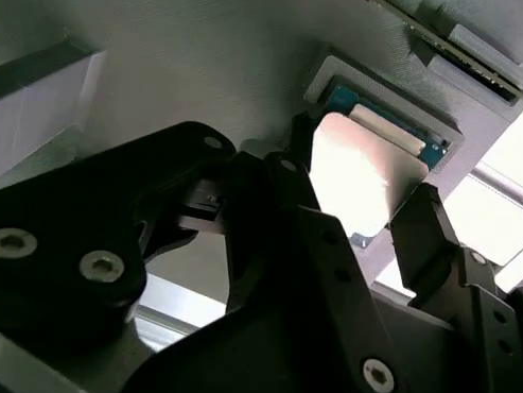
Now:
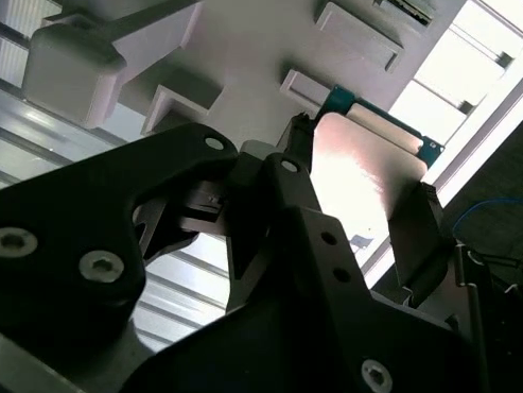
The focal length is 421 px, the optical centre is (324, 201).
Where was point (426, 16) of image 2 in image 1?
[513, 84]
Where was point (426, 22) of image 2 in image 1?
[512, 96]
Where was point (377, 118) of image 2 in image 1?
moved
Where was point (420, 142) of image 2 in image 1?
moved
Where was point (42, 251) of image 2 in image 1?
on the gripper
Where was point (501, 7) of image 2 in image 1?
out of view
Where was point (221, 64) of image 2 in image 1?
hidden
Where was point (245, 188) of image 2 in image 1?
on the gripper
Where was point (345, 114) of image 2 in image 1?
moved
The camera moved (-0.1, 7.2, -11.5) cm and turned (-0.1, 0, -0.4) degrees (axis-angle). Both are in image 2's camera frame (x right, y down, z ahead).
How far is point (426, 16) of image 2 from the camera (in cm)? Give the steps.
In image 1: (513, 84)
Lens distortion: small
Without the rotation = (513, 84) rotated by (0.1, 0, 0.4) degrees = (514, 85)
Shift in x = 514 - 426 = 88 px
Pixels from centre = 514 - 324 = 190 px
Depth = (focal length × move right - pixels from centre × move ahead) / shift = (421 × (-0.1) - 190 × (-11.5)) / 88 = (-42.1 - (-2185)) / 88 = 2142.9 / 88 = 24.4 cm
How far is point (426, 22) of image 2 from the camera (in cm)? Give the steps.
In image 1: (512, 96)
Lens distortion: small
Without the rotation = (512, 96) rotated by (0.1, 0, 0.4) degrees = (513, 97)
Shift in x = 513 - 426 = 87 px
Pixels from centre = 513 - 324 = 189 px
Depth = (focal length × move right - pixels from centre × move ahead) / shift = (421 × (-0.1) - 189 × (-11.5)) / 87 = (-42.1 - (-2173.5)) / 87 = 2131.4 / 87 = 24.5 cm
